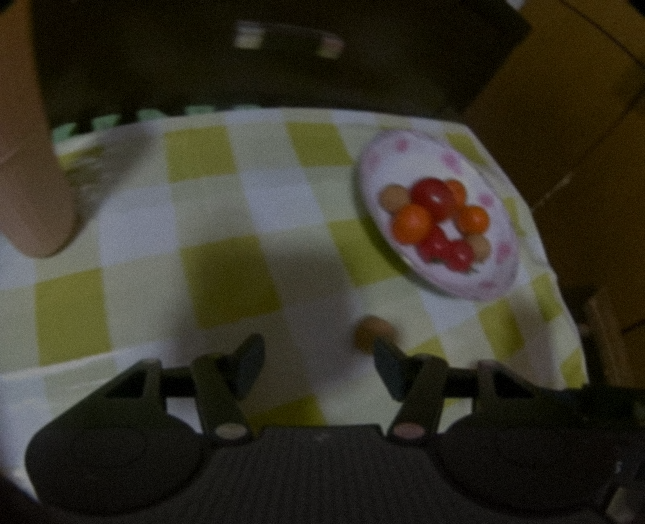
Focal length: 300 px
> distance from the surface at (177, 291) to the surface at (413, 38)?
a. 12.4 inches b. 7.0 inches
a.
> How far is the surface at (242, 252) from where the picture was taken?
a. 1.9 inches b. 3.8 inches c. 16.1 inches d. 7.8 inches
d.
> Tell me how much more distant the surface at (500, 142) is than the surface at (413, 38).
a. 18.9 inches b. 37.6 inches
a.
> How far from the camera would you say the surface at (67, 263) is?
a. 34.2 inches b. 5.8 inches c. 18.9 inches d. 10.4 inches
b.
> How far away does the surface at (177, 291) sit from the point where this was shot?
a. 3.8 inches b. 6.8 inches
b.
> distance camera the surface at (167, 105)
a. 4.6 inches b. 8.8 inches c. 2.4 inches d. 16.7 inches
b.
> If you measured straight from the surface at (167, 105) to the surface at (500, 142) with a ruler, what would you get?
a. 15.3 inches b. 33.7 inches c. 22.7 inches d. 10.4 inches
b.
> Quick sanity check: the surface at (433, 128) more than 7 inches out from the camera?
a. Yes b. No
a.
